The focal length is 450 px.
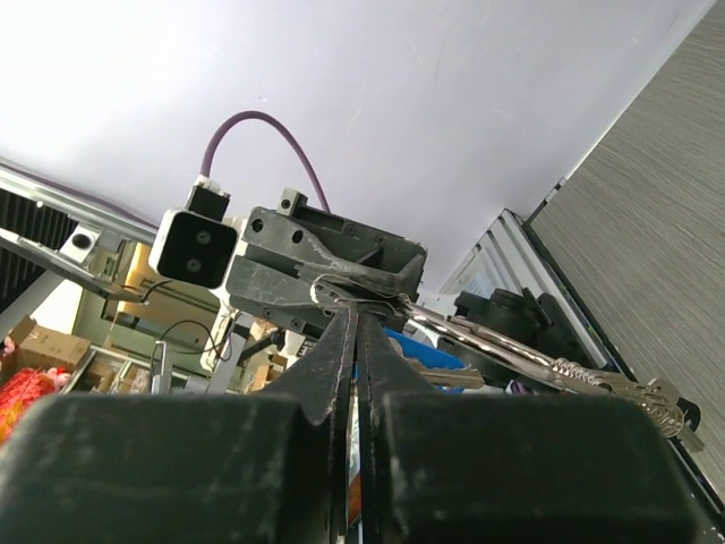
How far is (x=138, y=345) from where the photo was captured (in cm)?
439.8

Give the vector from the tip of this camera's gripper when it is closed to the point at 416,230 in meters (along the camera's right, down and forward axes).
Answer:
(0.089, -0.086, 0.589)

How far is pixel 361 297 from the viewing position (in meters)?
0.186

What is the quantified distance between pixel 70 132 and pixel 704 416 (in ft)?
2.618

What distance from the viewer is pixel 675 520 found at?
3.0cm

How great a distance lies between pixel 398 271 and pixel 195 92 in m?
0.502

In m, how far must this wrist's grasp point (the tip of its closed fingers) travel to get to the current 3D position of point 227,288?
0.121

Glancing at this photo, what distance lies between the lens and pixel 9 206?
3.310 metres

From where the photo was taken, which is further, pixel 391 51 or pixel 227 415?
pixel 391 51

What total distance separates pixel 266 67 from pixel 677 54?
0.497 meters

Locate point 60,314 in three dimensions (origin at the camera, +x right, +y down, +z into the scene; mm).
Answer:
(-2821, 399, 4079)

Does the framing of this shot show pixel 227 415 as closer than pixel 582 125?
Yes

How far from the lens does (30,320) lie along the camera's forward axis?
389.7 centimetres

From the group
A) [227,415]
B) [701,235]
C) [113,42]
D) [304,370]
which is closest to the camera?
[227,415]

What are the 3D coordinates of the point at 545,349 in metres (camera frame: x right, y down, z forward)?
(0.178, 0.076, 0.433)

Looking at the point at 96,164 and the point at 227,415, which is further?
the point at 96,164

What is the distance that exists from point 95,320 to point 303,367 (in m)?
4.966

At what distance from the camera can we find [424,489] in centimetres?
3.1

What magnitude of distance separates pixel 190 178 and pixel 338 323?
0.616 m

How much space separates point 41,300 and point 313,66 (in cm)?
452.0

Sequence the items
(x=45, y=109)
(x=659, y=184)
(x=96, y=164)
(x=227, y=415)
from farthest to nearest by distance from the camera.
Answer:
(x=96, y=164) > (x=45, y=109) > (x=659, y=184) > (x=227, y=415)

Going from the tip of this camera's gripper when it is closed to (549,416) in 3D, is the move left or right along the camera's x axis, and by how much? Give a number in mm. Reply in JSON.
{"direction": "right", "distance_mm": 17}

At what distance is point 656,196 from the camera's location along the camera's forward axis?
1.497ft

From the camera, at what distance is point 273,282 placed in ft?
0.754

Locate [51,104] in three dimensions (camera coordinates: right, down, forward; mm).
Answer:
(-428, -228, 601)

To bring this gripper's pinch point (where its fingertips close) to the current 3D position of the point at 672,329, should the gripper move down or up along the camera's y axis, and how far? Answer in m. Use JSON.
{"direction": "down", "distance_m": 0.032}

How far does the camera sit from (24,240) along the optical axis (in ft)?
2.006
